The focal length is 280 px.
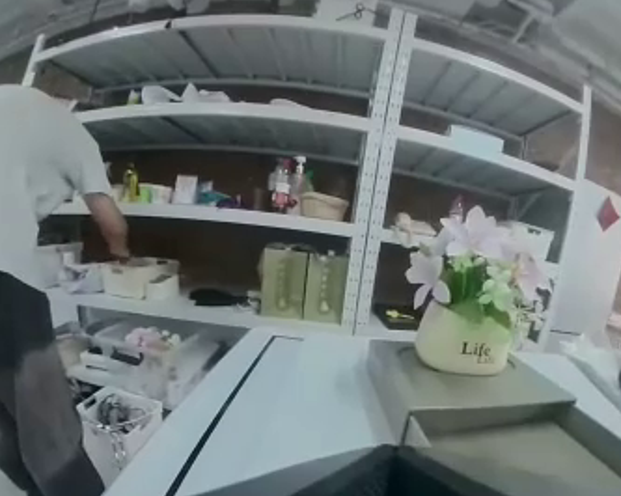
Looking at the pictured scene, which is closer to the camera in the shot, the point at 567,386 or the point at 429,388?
the point at 429,388

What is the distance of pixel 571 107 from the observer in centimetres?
96.8

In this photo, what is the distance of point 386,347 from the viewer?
359mm

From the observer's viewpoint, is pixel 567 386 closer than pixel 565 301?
Yes

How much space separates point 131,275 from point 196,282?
0.52 m

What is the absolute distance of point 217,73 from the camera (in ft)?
5.53

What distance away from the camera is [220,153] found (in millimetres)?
1771

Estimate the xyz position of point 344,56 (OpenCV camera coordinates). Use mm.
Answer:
(118, -939, 1308)

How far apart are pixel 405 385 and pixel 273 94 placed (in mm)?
1867

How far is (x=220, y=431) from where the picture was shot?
0.24 m

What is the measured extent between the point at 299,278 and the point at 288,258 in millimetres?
95

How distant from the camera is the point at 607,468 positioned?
0.13 meters

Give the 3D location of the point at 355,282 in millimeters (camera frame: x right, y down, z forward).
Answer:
(176, 136, 1119)

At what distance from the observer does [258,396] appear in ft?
1.01

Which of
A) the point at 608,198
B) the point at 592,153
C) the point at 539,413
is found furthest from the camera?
the point at 592,153

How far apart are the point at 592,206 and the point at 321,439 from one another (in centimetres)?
168.5

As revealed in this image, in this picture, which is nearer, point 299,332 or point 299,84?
point 299,332

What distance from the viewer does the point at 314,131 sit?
4.073 ft

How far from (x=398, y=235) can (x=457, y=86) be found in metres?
0.92

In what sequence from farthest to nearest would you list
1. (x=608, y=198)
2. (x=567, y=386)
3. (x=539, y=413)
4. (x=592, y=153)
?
(x=592, y=153), (x=608, y=198), (x=567, y=386), (x=539, y=413)

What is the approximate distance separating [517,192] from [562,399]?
164.2 centimetres

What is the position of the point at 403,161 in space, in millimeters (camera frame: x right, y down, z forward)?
(476, -480, 1463)

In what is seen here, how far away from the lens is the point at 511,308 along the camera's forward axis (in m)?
0.23
